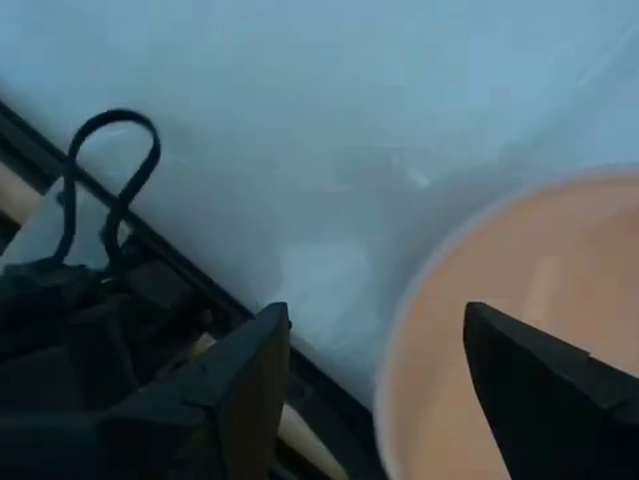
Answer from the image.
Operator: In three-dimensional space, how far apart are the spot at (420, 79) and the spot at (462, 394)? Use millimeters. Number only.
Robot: 185
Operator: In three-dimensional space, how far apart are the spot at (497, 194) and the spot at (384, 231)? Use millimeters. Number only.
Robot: 71
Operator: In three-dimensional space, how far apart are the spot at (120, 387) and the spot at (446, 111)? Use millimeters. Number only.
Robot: 211
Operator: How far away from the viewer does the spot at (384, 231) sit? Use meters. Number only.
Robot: 0.261
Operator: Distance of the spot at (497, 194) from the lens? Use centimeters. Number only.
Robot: 25.2
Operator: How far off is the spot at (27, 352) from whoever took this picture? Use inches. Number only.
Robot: 4.8
